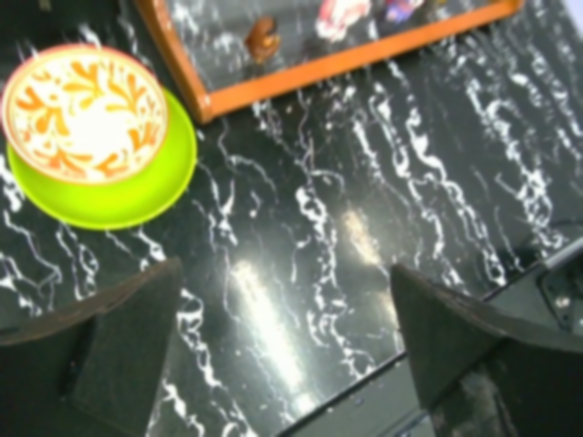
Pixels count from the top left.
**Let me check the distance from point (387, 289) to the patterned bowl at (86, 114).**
33.7 cm

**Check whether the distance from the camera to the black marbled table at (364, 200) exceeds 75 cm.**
nope

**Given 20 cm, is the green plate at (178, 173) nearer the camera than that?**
nope

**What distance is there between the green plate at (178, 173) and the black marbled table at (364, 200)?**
19.9 cm

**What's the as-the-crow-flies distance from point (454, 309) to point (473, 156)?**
42.3 cm

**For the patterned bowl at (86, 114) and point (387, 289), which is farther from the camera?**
point (387, 289)

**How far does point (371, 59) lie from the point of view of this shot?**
41.2 cm

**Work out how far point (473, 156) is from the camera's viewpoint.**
45.5 cm

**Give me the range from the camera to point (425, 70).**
46.1 cm

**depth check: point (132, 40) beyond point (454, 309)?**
yep

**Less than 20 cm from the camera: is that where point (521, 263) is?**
nope

